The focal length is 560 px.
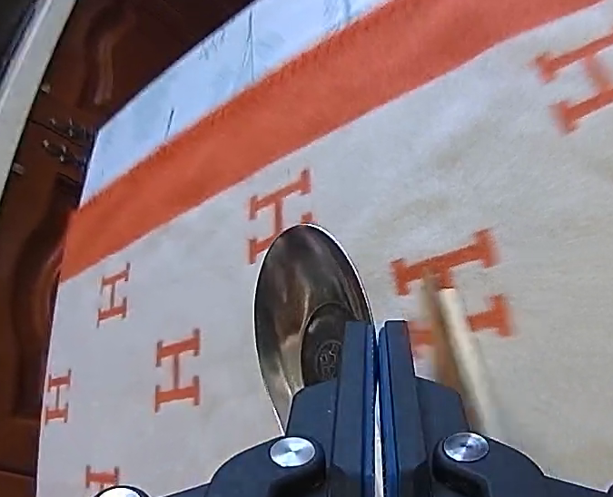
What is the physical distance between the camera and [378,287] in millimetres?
229

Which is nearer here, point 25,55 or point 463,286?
point 463,286

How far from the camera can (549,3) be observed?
21.6 centimetres

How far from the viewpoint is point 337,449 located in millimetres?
84

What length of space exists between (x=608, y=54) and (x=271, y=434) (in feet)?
0.707

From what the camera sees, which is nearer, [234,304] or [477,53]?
[477,53]

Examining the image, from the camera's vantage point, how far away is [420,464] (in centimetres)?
7.8

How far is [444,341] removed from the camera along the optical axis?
198 millimetres

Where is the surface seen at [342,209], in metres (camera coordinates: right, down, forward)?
(0.017, -0.018, 0.259)

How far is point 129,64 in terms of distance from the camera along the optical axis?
79.7cm

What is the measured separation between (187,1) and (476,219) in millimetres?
879

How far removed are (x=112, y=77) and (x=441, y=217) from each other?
0.684 meters

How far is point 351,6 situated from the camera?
32.3 centimetres

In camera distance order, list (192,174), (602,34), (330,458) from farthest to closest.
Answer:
1. (192,174)
2. (602,34)
3. (330,458)

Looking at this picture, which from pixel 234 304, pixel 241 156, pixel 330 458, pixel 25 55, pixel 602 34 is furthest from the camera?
pixel 25 55

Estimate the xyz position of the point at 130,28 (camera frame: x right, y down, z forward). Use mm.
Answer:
(-293, -347, 820)

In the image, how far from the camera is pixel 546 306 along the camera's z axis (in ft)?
0.577

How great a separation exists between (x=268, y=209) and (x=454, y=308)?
13.0 cm

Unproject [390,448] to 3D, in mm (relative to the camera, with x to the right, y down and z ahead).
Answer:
(13, 32, 84)

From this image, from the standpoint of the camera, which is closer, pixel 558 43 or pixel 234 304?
pixel 558 43

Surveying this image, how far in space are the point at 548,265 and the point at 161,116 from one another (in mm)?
364

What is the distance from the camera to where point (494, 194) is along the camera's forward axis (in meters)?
0.205

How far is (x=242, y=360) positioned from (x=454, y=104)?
15.8cm
